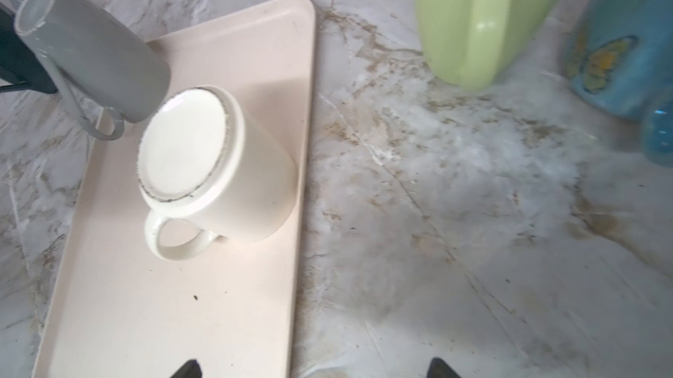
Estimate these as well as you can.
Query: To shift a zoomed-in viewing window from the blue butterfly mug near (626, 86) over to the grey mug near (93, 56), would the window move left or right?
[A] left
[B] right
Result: [A]
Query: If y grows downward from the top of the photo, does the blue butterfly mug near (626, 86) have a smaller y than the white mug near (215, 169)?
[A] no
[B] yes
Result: [B]
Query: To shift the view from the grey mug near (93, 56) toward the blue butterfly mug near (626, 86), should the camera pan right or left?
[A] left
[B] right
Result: [B]
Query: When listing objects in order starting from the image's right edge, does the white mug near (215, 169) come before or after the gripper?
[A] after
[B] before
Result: [A]
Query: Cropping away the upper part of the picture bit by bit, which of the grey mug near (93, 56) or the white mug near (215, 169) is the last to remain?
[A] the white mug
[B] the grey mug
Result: [A]
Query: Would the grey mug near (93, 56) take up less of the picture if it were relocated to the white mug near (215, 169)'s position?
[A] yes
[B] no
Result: [B]
